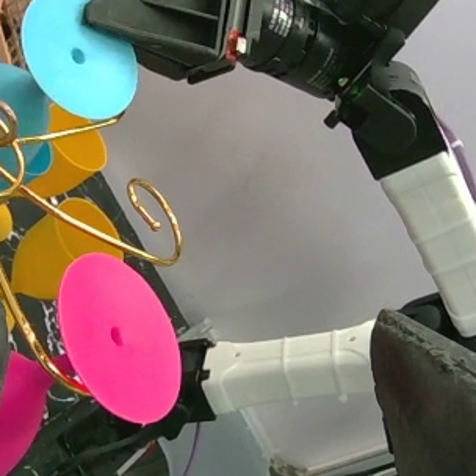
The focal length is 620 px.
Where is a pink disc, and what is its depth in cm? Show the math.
Position in the image: (119, 340)
Opposite edges: (91, 255), (147, 422)
Size in the image = sqrt((147 - 91)**2 + (422 - 255)**2) = 176 px
Actual size ~ 7.3 cm
Depth = focal length * actual size / size in the image = 620 * 7.3 / 176 = 25.7 cm
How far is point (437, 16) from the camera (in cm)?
73.7
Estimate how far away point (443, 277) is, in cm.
50.9
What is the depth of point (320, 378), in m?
0.589
